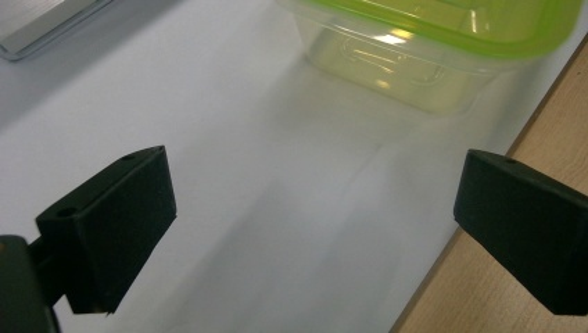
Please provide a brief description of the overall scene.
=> The photograph shows a pale, smooth surface with a plastic item trimmed in green near the top and part of a silvery object in the upper left corner. A wood-toned area lies along the right side, and dark gripper fingers are visible at the left and right edges.
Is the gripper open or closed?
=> The gripper is open.
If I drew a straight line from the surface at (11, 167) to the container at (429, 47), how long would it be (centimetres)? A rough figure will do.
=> 22 cm
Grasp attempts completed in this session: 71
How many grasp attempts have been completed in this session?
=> 71 grasp attempts
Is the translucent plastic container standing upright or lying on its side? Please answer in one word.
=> Upright
